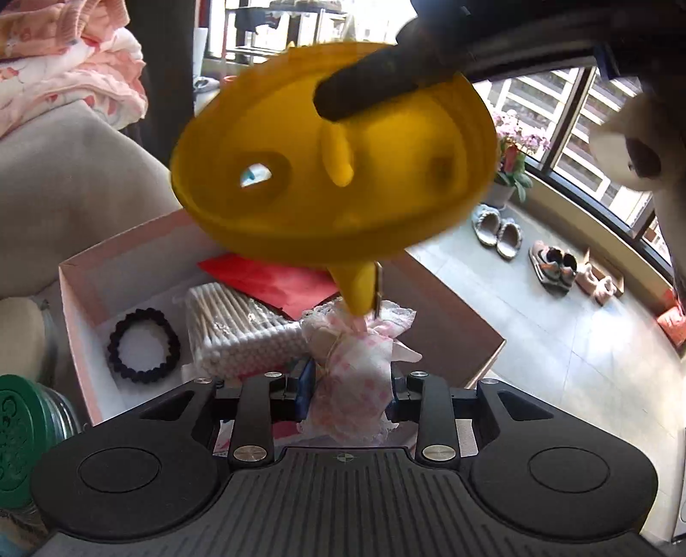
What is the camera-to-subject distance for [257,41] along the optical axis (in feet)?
6.396

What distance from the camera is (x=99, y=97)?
0.669 feet

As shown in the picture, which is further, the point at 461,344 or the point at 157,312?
the point at 157,312

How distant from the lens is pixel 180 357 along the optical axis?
0.612ft

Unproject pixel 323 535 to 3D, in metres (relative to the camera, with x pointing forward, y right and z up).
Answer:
(0.040, -0.003, -0.040)

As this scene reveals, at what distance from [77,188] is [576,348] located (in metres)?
1.404

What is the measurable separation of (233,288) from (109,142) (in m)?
0.150

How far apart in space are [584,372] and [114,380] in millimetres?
1317

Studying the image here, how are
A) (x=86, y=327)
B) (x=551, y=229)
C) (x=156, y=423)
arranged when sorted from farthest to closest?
(x=551, y=229), (x=86, y=327), (x=156, y=423)

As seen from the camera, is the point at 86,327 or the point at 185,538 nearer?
the point at 185,538

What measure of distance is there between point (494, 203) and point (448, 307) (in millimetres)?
1425

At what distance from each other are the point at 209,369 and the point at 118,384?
0.079m

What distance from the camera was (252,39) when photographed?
193.8cm

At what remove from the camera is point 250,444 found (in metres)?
0.064

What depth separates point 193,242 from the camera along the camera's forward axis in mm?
206

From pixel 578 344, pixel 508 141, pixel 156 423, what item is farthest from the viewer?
pixel 508 141

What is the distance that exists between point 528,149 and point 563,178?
1.187 feet

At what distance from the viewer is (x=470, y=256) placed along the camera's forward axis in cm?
121.2

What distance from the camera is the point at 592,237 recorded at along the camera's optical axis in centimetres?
139.3

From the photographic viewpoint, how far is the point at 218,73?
2.289m

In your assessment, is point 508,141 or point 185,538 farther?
point 508,141

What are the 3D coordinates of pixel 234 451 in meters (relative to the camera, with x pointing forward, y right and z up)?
(0.061, -0.024, -0.037)

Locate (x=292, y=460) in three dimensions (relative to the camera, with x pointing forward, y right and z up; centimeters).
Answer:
(5.9, -1.1, -3.7)
